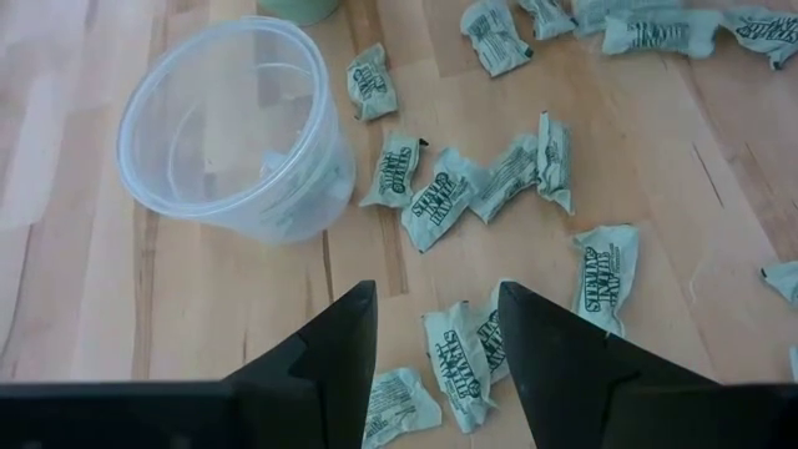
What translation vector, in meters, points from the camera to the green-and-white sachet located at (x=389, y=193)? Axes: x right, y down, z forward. -0.007, -0.021, 0.234
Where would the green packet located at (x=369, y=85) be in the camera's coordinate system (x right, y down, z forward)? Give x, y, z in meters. -0.022, -0.097, 0.269
